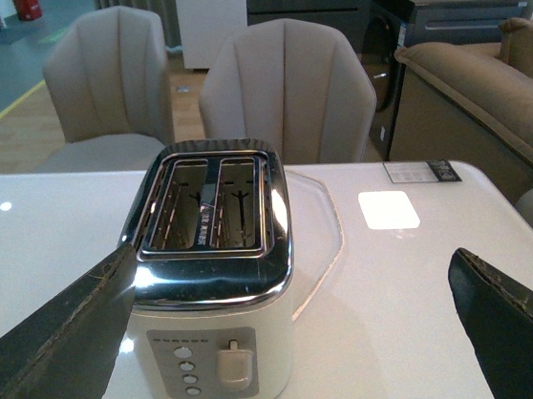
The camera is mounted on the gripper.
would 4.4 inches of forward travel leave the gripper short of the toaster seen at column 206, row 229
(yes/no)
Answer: Yes
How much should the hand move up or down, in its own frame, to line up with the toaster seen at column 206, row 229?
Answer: 5.5 inches down
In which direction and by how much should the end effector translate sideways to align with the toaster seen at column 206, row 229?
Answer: 2.2 inches to the left
